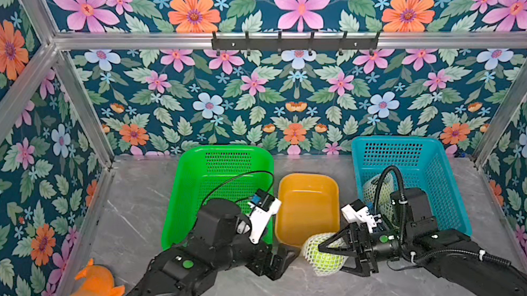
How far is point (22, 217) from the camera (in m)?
0.879
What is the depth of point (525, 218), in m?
1.070
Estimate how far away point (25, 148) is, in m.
0.891
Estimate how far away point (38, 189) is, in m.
0.940
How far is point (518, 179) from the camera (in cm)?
109.2
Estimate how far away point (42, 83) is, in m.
0.942
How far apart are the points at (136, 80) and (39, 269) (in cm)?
53.6
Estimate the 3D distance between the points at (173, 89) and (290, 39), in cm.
35.8
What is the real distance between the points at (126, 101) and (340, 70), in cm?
60.5
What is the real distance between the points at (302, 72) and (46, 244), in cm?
78.7
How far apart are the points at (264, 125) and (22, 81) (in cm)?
61.5
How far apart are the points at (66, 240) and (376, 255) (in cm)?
82.0
